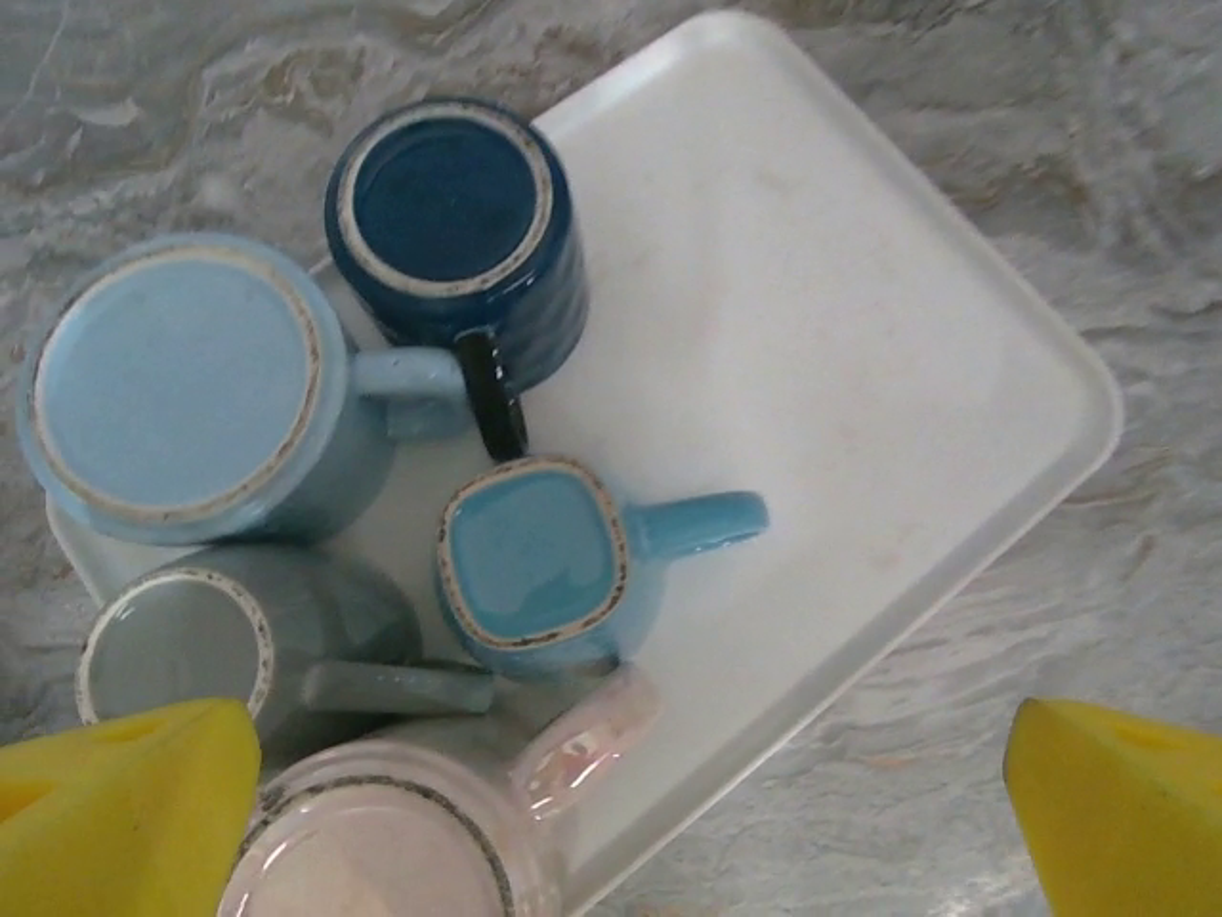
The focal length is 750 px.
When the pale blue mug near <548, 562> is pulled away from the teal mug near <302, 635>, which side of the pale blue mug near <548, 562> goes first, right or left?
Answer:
Right.
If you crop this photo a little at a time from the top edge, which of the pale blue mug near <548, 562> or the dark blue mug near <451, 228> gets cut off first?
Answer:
The dark blue mug.
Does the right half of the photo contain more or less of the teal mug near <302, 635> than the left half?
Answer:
Less.
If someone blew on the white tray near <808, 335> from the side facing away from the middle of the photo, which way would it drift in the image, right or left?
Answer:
Left.
